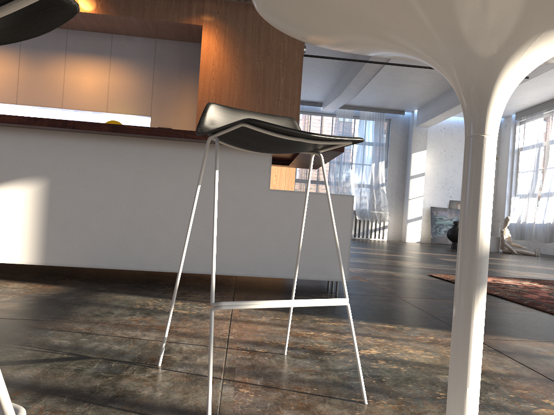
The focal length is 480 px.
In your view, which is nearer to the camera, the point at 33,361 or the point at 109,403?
the point at 109,403

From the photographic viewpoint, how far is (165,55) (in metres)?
5.50

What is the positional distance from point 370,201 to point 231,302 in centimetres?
1316

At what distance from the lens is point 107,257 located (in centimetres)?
288

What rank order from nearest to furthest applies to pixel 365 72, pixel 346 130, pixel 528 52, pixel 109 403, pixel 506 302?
pixel 528 52
pixel 109 403
pixel 506 302
pixel 365 72
pixel 346 130

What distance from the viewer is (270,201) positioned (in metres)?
2.99

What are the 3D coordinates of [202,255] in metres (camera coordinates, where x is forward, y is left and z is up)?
(2.94, 0.58, -0.23)

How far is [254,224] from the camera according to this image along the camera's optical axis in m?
2.98

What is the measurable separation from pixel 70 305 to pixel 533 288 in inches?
144

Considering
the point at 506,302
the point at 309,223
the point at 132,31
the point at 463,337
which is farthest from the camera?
the point at 132,31

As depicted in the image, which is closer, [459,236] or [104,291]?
[459,236]

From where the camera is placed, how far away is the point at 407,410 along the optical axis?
4.17 feet

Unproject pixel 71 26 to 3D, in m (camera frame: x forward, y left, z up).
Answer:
(5.28, 2.50, 2.12)

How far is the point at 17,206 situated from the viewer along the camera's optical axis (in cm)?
282

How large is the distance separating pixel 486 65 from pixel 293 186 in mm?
4376

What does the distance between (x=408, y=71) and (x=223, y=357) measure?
1031cm

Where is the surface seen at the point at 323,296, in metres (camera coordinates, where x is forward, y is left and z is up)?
(3.07, -0.17, -0.50)

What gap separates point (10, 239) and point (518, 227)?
1295 centimetres

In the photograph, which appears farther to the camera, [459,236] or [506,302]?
[506,302]

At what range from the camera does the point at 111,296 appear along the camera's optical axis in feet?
8.42

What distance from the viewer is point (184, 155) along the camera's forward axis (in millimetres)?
2927

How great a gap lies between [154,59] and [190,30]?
609mm

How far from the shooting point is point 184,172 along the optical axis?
2.93 meters
